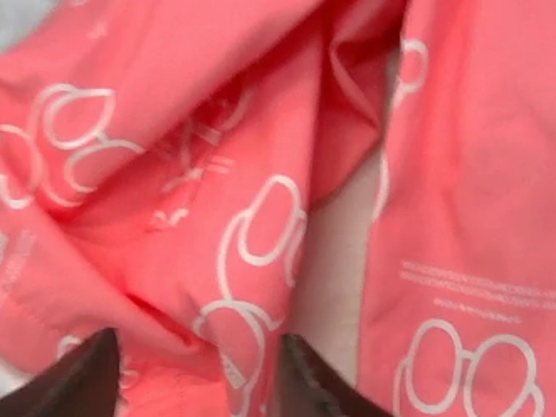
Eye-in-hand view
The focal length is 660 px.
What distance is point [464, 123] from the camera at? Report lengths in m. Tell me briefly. From where the picture was taken, point [464, 123] is about 0.194 meters away.
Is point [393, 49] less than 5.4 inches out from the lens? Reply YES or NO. NO.
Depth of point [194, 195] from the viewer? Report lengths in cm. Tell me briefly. Along the camera's viewing axis, point [194, 195] is 21.2 centimeters out.
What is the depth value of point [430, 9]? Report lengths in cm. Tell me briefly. The z-distance from the camera to point [430, 9] is 20.0 centimeters.
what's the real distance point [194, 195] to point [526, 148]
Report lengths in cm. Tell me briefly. From point [194, 195] to point [526, 148] it is 9.9 centimeters.
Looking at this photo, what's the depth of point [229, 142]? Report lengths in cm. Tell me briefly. From the viewpoint of this photo, point [229, 142] is 21.2 centimeters away.
